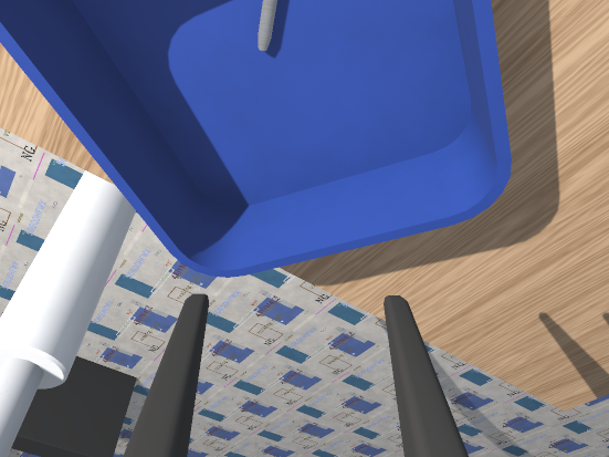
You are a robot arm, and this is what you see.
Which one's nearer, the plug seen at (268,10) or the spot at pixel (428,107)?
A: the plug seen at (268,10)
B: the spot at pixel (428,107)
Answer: A
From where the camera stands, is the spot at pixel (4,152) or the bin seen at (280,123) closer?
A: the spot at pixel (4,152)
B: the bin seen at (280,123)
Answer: B
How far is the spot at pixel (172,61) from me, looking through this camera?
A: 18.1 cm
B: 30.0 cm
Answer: B
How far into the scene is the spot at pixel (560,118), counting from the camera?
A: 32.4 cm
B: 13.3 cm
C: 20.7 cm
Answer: A
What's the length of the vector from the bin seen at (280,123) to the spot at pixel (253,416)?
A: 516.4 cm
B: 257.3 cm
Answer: B
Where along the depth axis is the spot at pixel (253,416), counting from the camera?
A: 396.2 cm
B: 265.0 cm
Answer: B
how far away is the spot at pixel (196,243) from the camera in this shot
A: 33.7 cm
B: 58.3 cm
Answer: A
